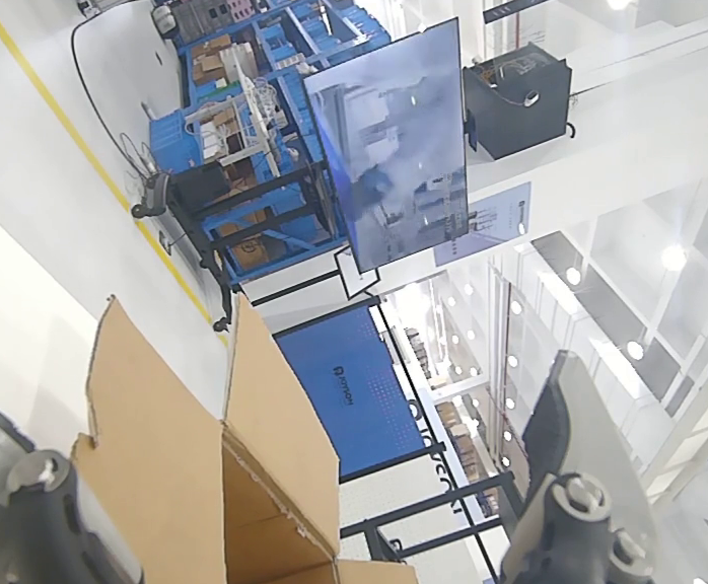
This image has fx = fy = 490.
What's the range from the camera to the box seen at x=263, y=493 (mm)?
It's 362mm away.
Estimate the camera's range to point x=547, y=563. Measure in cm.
It's about 7.2cm away.
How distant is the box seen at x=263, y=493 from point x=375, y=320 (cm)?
approx 384.0cm
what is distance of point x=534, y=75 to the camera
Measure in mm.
The camera is 3560mm from point x=534, y=75.
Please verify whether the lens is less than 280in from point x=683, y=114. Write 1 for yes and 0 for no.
1
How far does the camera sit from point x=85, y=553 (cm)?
That's 6.8cm.
